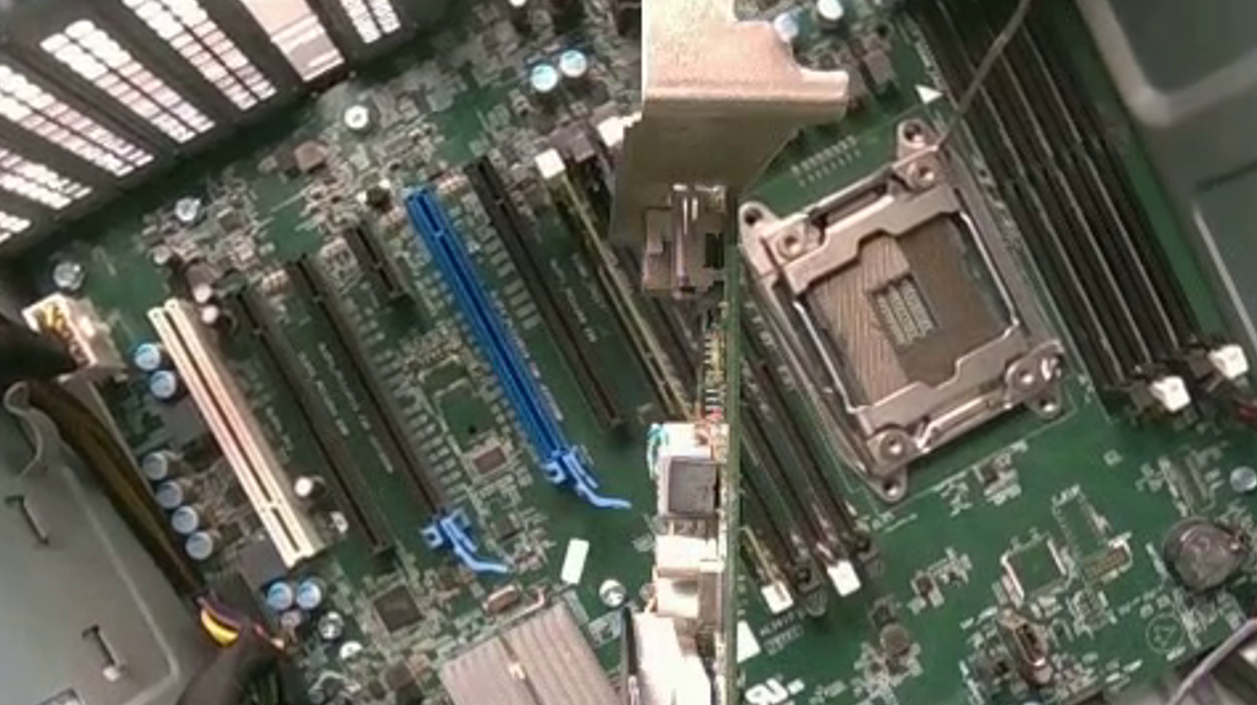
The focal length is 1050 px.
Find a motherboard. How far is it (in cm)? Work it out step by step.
Location: (399, 380)
Edges: (257, 598), (1154, 180)
Size in pixels = √((1154 − 257)² + (598 − 180)²) = 990 px
Actual size ≈ 30.8 cm
Distance from the camera = focal length × actual size ÷ size in pixels = 1050 × 30.8 ÷ 990 = 32.7 cm
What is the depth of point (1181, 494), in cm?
33.2
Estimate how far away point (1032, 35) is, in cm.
32.0
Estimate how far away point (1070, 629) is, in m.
0.33
